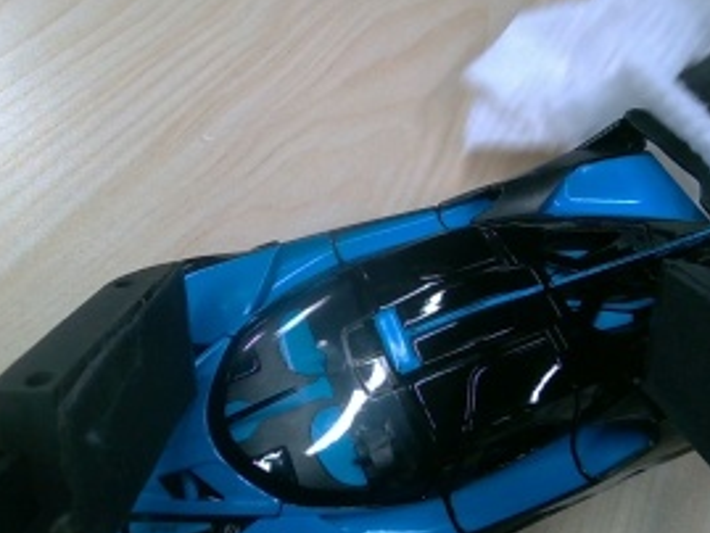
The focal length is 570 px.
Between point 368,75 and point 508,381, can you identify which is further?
point 368,75

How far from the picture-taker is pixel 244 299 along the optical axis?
9.4cm

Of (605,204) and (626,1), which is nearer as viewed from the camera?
(605,204)

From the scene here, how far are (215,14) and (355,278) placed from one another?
5.64 inches

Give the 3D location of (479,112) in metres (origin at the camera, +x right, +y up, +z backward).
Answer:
(0.038, 0.047, -0.172)

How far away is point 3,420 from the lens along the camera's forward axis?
0.201 feet

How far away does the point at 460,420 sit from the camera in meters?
0.08

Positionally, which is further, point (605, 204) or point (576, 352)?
point (605, 204)

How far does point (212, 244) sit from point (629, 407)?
0.10 metres

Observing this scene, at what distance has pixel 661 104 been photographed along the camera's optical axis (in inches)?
5.32

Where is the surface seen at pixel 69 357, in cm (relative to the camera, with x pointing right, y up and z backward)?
(-3.3, -1.0, -6.6)

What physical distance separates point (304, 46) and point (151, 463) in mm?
149

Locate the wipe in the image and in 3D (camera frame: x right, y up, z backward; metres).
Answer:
[611, 59], at (0.065, 0.053, -0.143)

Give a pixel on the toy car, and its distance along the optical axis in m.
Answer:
(426,376), 0.081 m

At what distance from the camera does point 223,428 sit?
0.08m

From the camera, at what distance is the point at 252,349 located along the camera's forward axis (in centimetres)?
8.8

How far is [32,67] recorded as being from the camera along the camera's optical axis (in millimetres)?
174

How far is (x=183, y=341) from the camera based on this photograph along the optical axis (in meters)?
0.09

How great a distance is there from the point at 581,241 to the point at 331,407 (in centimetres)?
5.1
